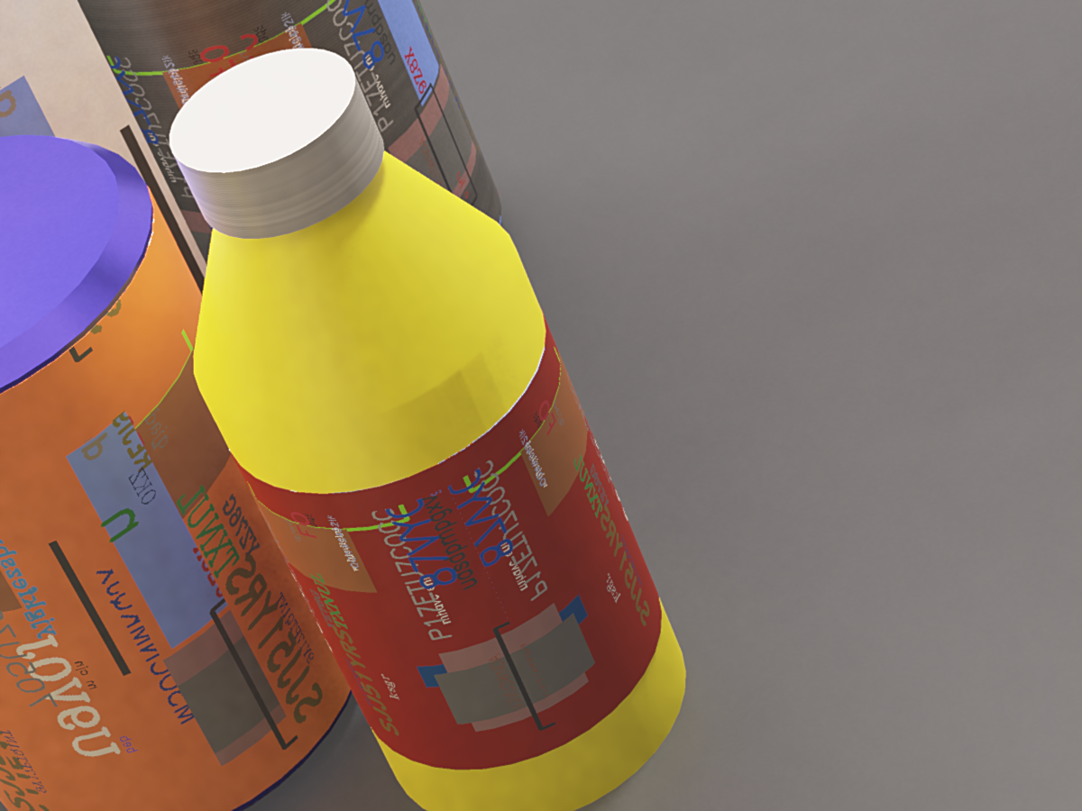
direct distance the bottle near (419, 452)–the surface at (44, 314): 6.5 cm.
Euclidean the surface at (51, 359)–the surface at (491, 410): 7.0 cm.
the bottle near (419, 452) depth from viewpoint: 50.2 cm.
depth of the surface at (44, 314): 51.5 cm.
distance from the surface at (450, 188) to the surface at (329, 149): 17.3 cm.
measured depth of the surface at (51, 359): 51.3 cm.
